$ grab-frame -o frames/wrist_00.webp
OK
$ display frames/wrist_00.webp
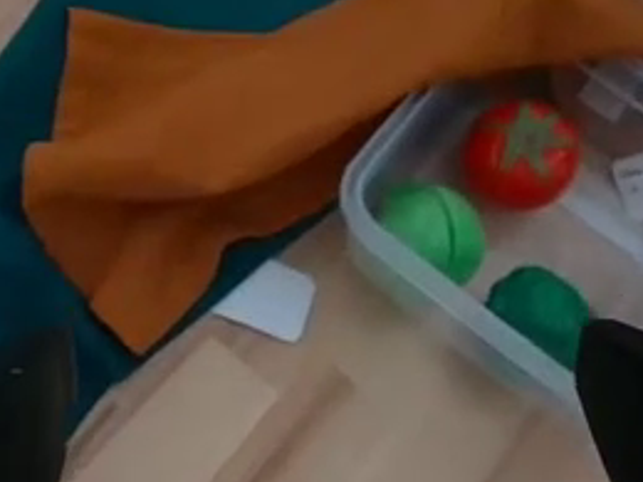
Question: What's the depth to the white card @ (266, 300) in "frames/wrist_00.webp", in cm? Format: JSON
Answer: {"answer_cm": 37.4}

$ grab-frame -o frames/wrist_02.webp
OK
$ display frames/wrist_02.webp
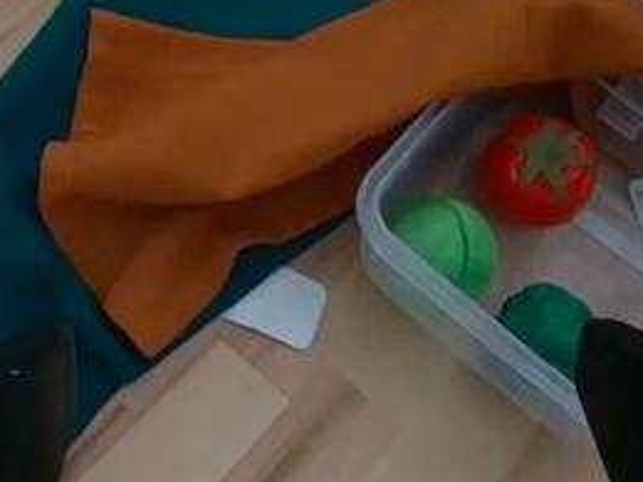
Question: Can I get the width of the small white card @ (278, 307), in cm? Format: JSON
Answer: {"answer_cm": 3.5}

